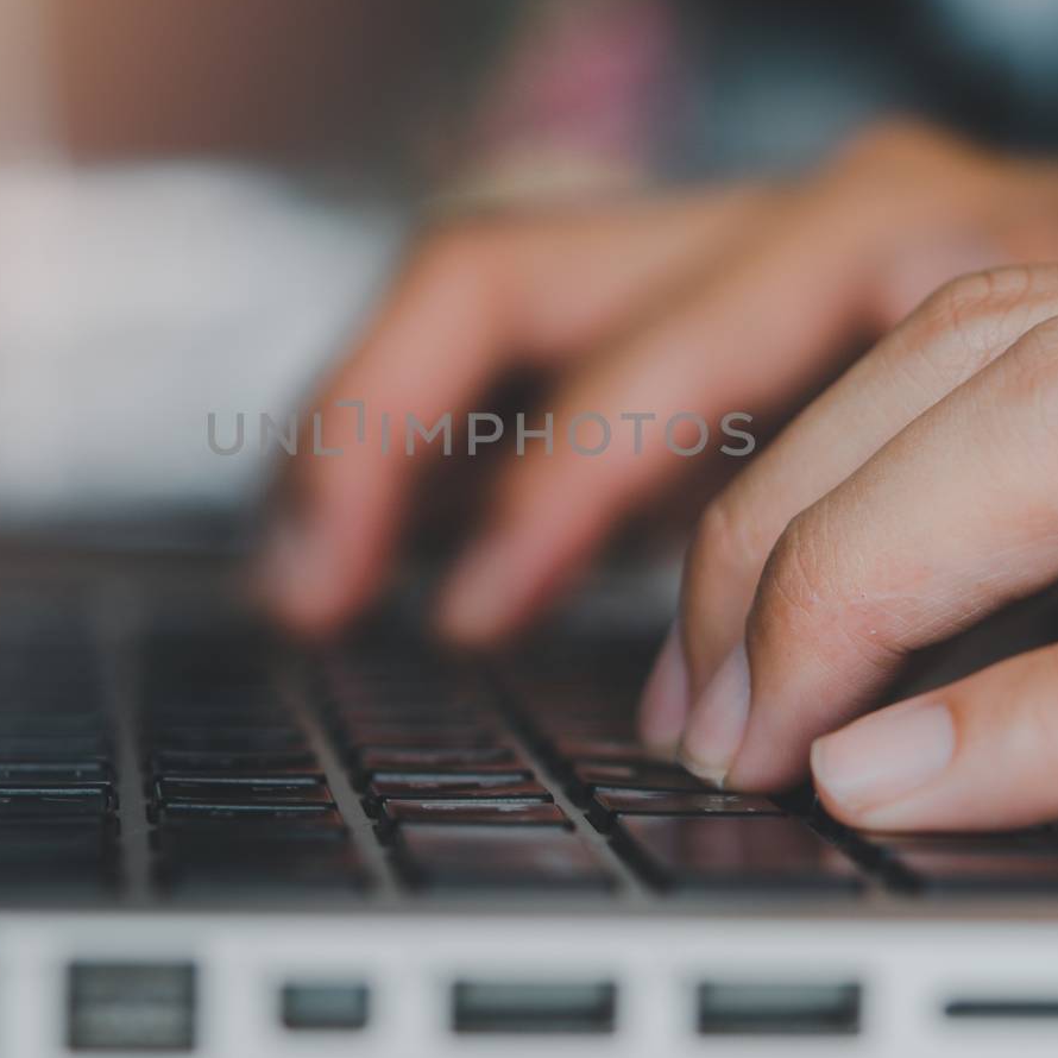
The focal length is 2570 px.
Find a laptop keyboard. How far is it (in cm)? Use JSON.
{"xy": [317, 788], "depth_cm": 20.4}
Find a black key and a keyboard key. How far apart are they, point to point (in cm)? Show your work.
Black key: at (1008, 876), depth ~ 18.2 cm
Keyboard key: at (736, 855), depth ~ 18.4 cm
Gap across the image ~ 1.9 cm
Depth gap = 18.4 - 18.2 = 0.2 cm
Total distance = sqrt(gap across the image**2 + depth gap**2) = sqrt(1.9**2 + 0.2**2) = 1.9 cm
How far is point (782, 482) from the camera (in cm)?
22.7
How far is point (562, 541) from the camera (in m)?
0.298
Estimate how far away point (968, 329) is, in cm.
22.4
